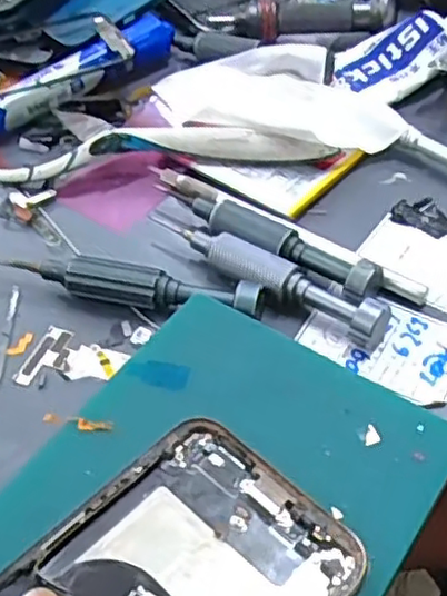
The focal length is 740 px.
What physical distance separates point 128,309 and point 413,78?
19.4 centimetres

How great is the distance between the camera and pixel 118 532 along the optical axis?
0.673 feet

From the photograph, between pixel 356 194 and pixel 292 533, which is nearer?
pixel 292 533

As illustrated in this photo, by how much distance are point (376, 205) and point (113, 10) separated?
188mm

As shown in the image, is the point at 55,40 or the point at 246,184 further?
the point at 55,40

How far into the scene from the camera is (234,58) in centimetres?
37.5

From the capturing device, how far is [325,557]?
198 millimetres

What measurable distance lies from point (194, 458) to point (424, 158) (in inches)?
7.40

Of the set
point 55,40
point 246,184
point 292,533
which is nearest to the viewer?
point 292,533

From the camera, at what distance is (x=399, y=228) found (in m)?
0.308

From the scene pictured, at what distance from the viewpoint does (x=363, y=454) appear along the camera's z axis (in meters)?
0.220

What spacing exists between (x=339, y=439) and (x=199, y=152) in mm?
158

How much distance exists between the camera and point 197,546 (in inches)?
7.97

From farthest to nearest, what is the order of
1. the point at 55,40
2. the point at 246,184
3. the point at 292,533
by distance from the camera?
the point at 55,40, the point at 246,184, the point at 292,533

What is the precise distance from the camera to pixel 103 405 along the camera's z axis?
236 mm

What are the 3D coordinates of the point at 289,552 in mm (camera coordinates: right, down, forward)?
(18, 70, 200)

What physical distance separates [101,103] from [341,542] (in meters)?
0.244

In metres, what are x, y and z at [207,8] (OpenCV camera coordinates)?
(-0.008, -0.164, 0.425)

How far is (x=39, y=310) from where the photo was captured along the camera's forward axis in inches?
11.22

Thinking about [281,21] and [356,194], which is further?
[281,21]

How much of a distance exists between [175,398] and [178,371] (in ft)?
0.036

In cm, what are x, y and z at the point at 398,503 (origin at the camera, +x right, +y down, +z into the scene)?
(5.1, 5.9, 20.9)

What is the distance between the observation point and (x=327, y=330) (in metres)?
0.274
